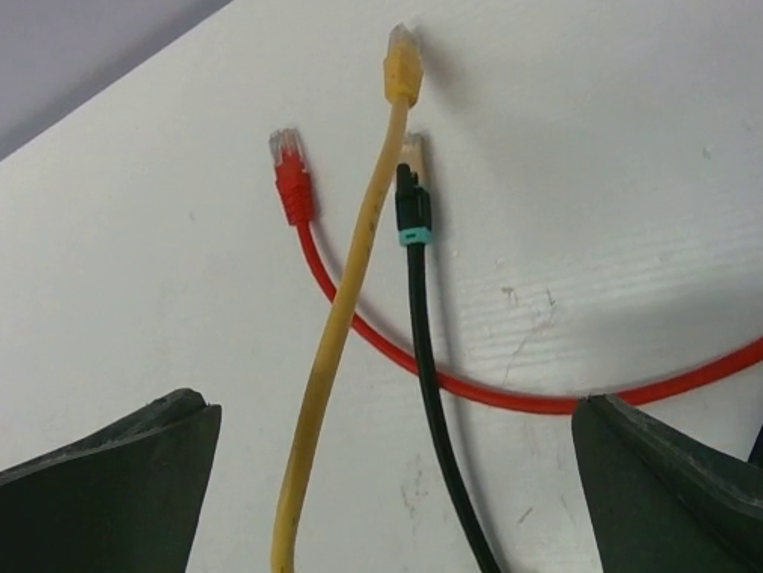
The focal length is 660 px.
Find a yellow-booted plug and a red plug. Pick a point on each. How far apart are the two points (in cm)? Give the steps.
Yellow-booted plug: pixel (403, 67), depth ≈ 23.5 cm
Red plug: pixel (284, 142), depth ≈ 29.1 cm
Difference in the image plane ≈ 5.4 cm
Depth difference = 29.1 - 23.5 = 5.6 cm
Distance = sqrt(difference in the image plane^2 + depth difference^2) = sqrt(5.4^2 + 5.6^2) = 7.8 cm
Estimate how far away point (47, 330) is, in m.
0.424
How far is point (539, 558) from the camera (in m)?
0.241
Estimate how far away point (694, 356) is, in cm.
20.7
